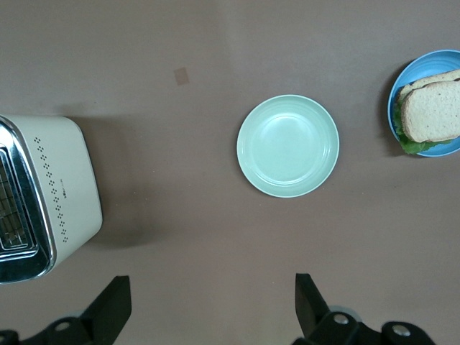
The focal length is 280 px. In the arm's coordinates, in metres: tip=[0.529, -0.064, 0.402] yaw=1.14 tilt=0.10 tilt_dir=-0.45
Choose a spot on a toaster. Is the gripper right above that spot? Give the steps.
Toaster: pixel (43, 194)
Where the gripper would land: (227, 167)
Gap right in the image ≈ -0.263 m
Gap up in the image ≈ -0.007 m
Image right, in the arm's axes = (cos(yaw), sin(yaw)) = (cos(1.14), sin(1.14)) = (0.418, 0.909)
Image up, in the arm's axes = (-sin(yaw), cos(yaw)) = (-0.909, 0.418)
Move = gap right × image right + gap up × image up = -0.263 × (0.418, 0.909) + (-0.007) × (-0.909, 0.418) = (-0.104, -0.242) m
Goal = tip + move = (0.529, -0.064) + (-0.104, -0.242) = (0.425, -0.306) m
Distance to move = √((-0.104)² + (-0.242)²) = 0.263 m
Lined up (within 0.02 m)? 0.263 ≥ 0.02, so no
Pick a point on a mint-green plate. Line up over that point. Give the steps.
Mint-green plate: pixel (288, 146)
Where the gripper would land: (227, 167)
Gap right in the image ≈ 0.121 m
Gap up in the image ≈ 0.043 m
Image right, in the arm's axes = (cos(yaw), sin(yaw)) = (cos(1.14), sin(1.14)) = (0.418, 0.909)
Image up, in the arm's axes = (-sin(yaw), cos(yaw)) = (-0.909, 0.418)
Move = gap right × image right + gap up × image up = 0.121 × (0.418, 0.909) + 0.043 × (-0.909, 0.418) = (0.011, 0.128) m
Goal = tip + move = (0.529, -0.064) + (0.011, 0.128) = (0.540, 0.064) m
Distance to move = √(0.011² + 0.128²) = 0.128 m
Lined up to begin with (within 0.02 m)? 0.128 ≥ 0.02, so no
